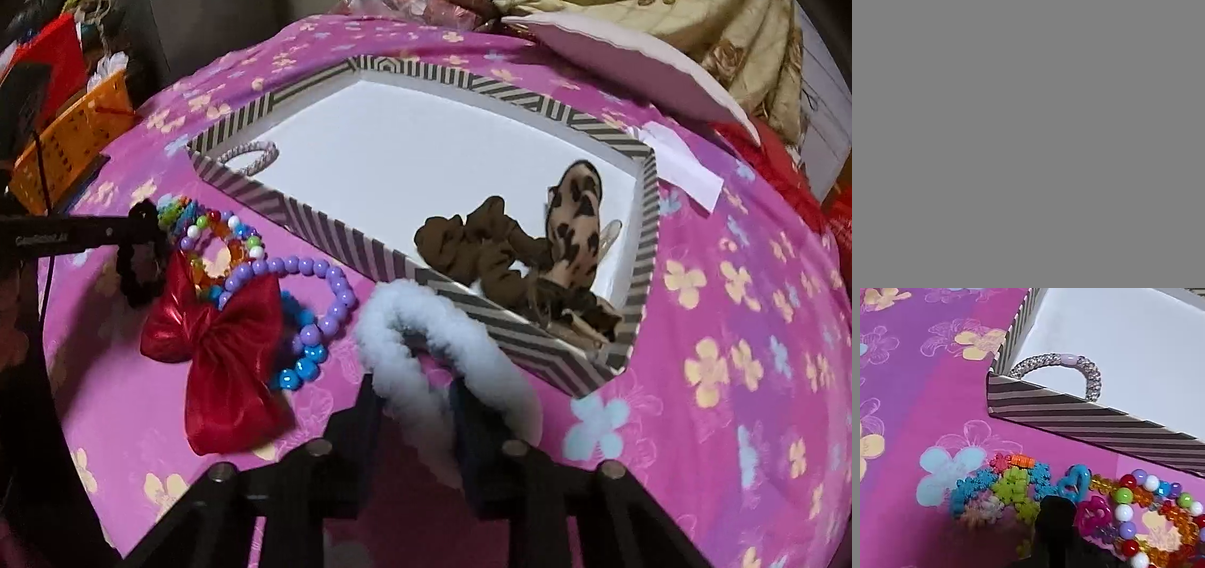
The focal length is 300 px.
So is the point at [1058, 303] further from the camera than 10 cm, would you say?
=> Yes
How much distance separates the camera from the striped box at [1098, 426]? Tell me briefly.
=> Close to 16.0 cm.
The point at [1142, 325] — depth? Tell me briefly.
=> Roughly 25.1 cm.
